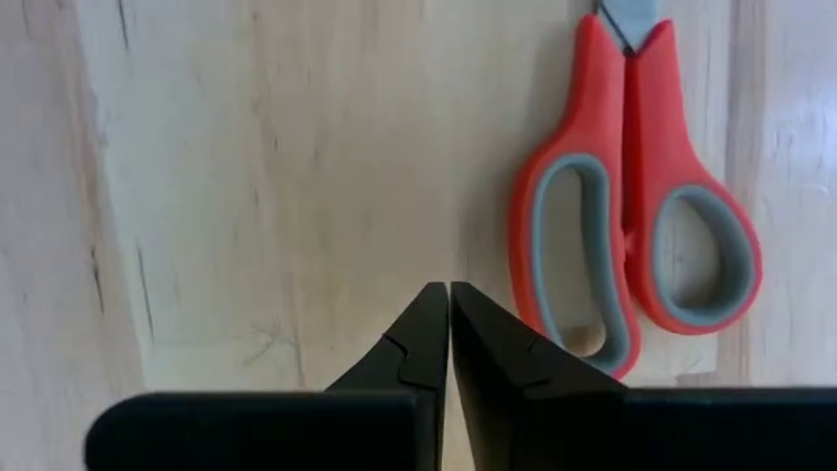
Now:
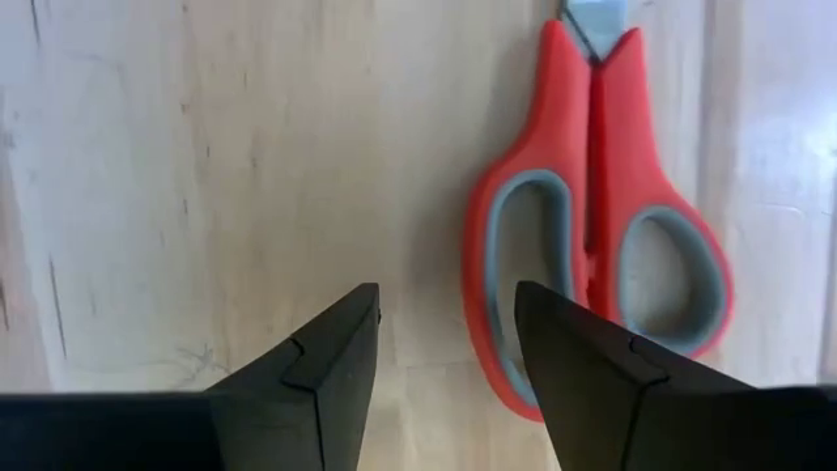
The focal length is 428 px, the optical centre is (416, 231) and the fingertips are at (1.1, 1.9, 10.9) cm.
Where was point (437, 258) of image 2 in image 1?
[486, 239]
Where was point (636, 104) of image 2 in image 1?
[669, 90]
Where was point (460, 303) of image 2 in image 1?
[508, 282]
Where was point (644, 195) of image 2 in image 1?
[676, 174]
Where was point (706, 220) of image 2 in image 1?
[736, 197]
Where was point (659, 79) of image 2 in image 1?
[689, 67]
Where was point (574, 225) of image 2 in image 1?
[612, 203]
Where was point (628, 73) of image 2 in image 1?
[661, 61]
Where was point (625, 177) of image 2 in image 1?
[659, 157]
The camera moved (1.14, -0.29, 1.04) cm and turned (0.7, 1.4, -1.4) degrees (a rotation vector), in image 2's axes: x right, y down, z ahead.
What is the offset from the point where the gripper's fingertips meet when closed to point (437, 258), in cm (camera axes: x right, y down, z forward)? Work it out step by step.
In image 1: (486, 239)
Lens distortion: small
With the camera's turn undone = (486, 239) rotated by (-0.7, -1.4, 1.4) degrees = (475, 246)
Disparity in x = 475 - 437 = 38 px
Pixels from centre = 475 - 416 = 59 px
Depth = (focal length * move right - pixels from centre * move ahead) / disparity = (428 * 1.14 - 59 * 1.04) / 38 = (487.92 - 61.36) / 38 = 426.56 / 38 = 11.2 cm
Right of the camera = (x - centre x) * depth / focal length = (437 - 416) * 11.2 / 428 = 0.5 cm
Down from the camera = (y - centre y) * depth / focal length = (258 - 231) * 11.2 / 428 = 0.7 cm
From the fingertips = (right, down, depth) - fingertips = (0.5, 0.7, 11.2) - (1.1, 1.9, 10.9) = (-0.6, -1.2, 0.3) cm
Between the fingers? maybe
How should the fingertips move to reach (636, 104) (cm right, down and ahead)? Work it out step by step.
In image 1: (669, 90)
Lens distortion: small, but the point shifts too little to triangulate reliably
Depth ≈ 10.9 cm
Right of the camera = (x - centre x) * depth / focal length = (636 - 416) * 10.9 / 428 = 5.6 cm
Down from the camera = (y - centre y) * depth / focal length = (104 - 231) * 10.9 / 428 = -3.2 cm
From the fingertips = (right, down, depth) - fingertips = (5.6, -3.2, 10.9) - (1.1, 1.9, 10.9) = (4.5, -5.1, 0.0) cm
Between the fingers? no
